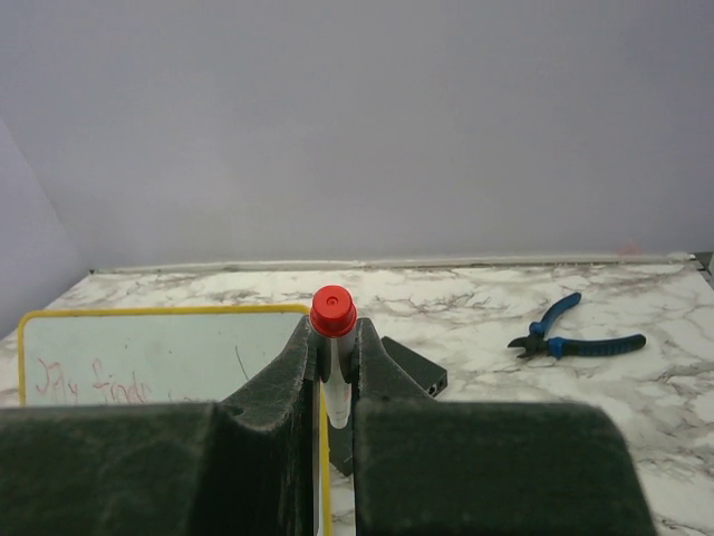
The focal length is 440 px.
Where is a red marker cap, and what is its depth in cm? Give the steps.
Position in the image: (333, 313)
Edge pixels: (333, 285), (333, 336)
Size in the image = 336 - 285 = 51 px
Actual size ≈ 1.2 cm
Distance from the camera = focal length × actual size / size in the image = 440 × 1.2 / 51 = 10.4 cm
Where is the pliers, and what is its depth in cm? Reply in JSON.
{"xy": [559, 346], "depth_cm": 50.4}
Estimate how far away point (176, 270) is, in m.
0.873
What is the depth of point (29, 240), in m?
0.843
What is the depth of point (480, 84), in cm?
60.8
